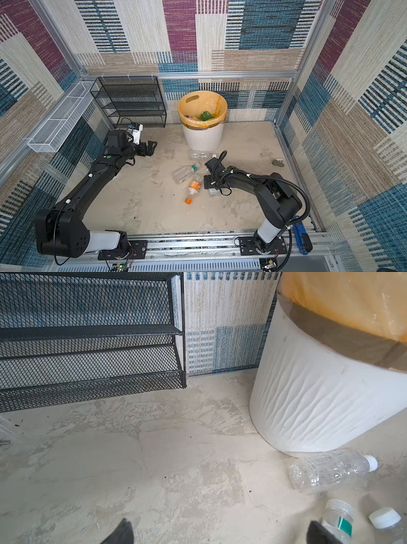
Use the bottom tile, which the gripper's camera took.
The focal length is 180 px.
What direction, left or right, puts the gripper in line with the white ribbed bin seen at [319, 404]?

Right

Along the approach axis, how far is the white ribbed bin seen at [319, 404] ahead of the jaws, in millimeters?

167 mm

